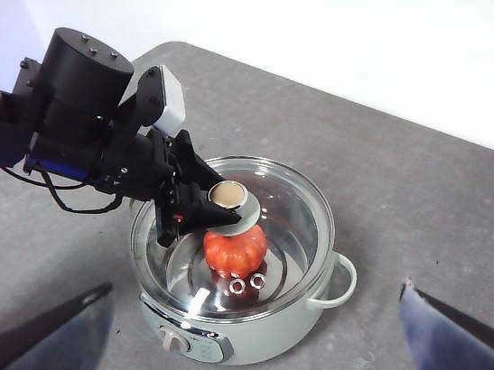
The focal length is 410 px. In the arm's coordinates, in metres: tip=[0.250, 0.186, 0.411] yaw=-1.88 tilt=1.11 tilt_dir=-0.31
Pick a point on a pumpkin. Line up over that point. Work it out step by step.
Pumpkin: pixel (232, 256)
Going straight down, the gripper lands: below the picture
Error right in the picture ≈ -0.029 m
Error up in the picture ≈ 0.227 m
Picture right, in the arm's axes = (cos(yaw), sin(yaw)) = (cos(-1.88), sin(-1.88)) = (-0.304, -0.953)
Picture up, in the arm's axes = (-sin(yaw), cos(yaw)) = (0.953, -0.304)
Move = error right × picture right + error up × picture up = -0.029 × (-0.304, -0.953) + 0.227 × (0.953, -0.304) = (0.225, -0.041) m
Goal = tip + move = (0.250, 0.186) + (0.225, -0.041) = (0.475, 0.145) m
Length of the move = √(0.225² + (-0.041)²) = 0.229 m
Lined up before moving (within 0.02 m)? 0.229 ≥ 0.02, so no
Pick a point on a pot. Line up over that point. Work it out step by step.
Pot: pixel (207, 316)
Going straight down, the gripper lands: below the picture
Error right in the picture ≈ -0.050 m
Error up in the picture ≈ 0.132 m
Picture right, in the arm's axes = (cos(yaw), sin(yaw)) = (cos(-1.88), sin(-1.88)) = (-0.304, -0.953)
Picture up, in the arm's axes = (-sin(yaw), cos(yaw)) = (0.953, -0.304)
Move = error right × picture right + error up × picture up = -0.050 × (-0.304, -0.953) + 0.132 × (0.953, -0.304) = (0.141, 0.008) m
Goal = tip + move = (0.250, 0.186) + (0.141, 0.008) = (0.391, 0.194) m
Length of the move = √(0.141² + 0.008²) = 0.141 m
Lined up before moving (within 0.02 m)? 0.141 ≥ 0.02, so no
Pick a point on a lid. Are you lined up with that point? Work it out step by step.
Lid: pixel (297, 223)
Going straight down, the gripper lands: below the picture
Error right in the picture ≈ 0.054 m
Error up in the picture ≈ 0.290 m
Picture right, in the arm's axes = (cos(yaw), sin(yaw)) = (cos(-1.88), sin(-1.88)) = (-0.304, -0.953)
Picture up, in the arm's axes = (-sin(yaw), cos(yaw)) = (0.953, -0.304)
Move = error right × picture right + error up × picture up = 0.054 × (-0.304, -0.953) + 0.290 × (0.953, -0.304) = (0.260, -0.140) m
Goal = tip + move = (0.250, 0.186) + (0.260, -0.140) = (0.510, 0.046) m
Length of the move = √(0.260² + (-0.140)²) = 0.295 m
Lined up (within 0.02 m)? 0.295 ≥ 0.02, so no
